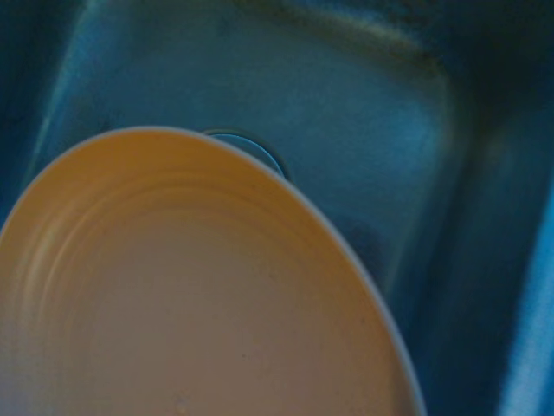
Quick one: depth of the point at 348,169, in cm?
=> About 39.8 cm.
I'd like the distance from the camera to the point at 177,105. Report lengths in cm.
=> About 42.8 cm.
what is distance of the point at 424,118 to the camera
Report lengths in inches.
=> About 15.3 in.
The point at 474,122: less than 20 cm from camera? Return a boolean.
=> False
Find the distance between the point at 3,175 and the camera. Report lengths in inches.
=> About 17.0 in.
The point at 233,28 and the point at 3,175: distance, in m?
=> About 0.224 m.
